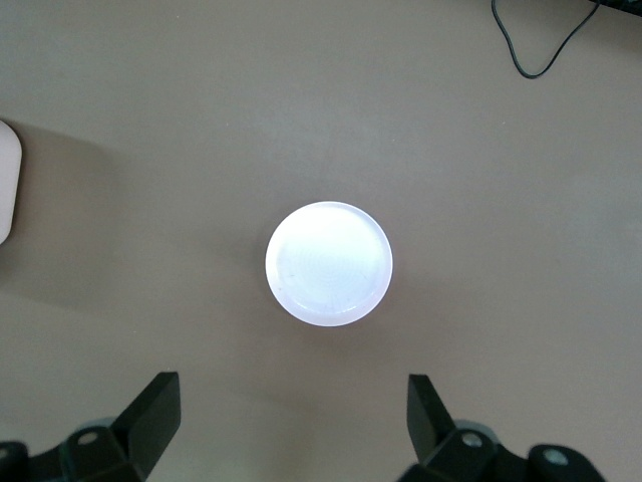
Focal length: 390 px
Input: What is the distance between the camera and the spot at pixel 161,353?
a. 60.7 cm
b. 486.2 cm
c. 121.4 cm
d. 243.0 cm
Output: a
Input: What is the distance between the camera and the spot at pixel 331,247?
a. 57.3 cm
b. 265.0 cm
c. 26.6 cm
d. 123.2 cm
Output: a
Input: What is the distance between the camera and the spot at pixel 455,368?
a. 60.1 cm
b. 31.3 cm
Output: a
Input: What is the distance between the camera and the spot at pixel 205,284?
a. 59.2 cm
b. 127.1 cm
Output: a
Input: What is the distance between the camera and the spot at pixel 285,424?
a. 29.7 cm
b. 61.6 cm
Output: b
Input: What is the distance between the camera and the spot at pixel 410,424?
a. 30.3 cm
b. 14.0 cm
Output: b
